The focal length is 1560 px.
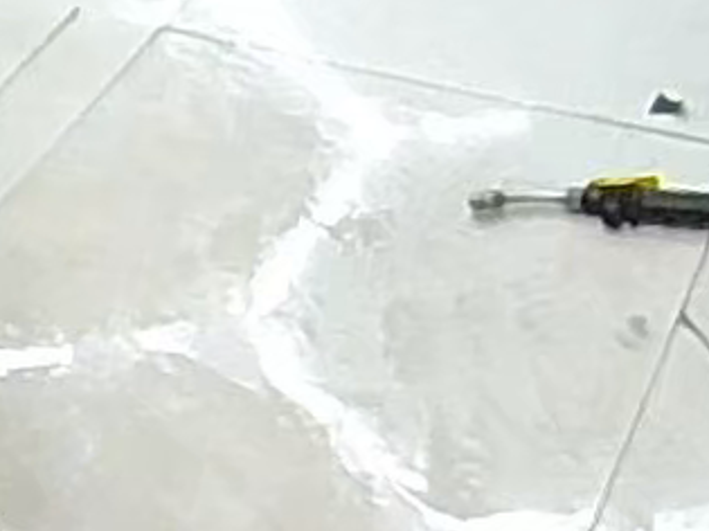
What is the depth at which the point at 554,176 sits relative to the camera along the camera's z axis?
134.1cm

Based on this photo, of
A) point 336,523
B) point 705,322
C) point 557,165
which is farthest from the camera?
point 557,165

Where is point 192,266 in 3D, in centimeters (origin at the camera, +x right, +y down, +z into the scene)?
(-13.2, 0.1, 128.9)

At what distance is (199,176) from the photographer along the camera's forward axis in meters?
1.366

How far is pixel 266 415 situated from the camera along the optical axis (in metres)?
1.160

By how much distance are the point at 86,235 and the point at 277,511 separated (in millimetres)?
346

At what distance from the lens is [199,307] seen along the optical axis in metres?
1.256

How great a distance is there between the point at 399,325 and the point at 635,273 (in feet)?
0.649

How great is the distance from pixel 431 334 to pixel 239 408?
169mm

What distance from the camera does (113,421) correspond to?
45.49 inches

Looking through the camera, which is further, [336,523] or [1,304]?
[1,304]

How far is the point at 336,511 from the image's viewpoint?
110.1 centimetres

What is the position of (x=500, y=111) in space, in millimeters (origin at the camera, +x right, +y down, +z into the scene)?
(138, -145, 1464)

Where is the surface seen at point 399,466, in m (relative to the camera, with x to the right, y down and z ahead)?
(0.033, 0.146, 1.135)

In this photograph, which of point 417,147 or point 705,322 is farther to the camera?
point 417,147

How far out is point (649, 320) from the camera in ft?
3.976

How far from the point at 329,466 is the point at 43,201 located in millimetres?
400

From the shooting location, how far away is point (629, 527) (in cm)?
105.4

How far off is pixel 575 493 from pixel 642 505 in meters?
0.048

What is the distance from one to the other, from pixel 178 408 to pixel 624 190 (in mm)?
425

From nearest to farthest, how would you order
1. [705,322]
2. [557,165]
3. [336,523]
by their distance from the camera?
[336,523], [705,322], [557,165]

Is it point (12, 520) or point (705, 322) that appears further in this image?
point (705, 322)

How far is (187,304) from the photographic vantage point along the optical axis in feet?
4.132
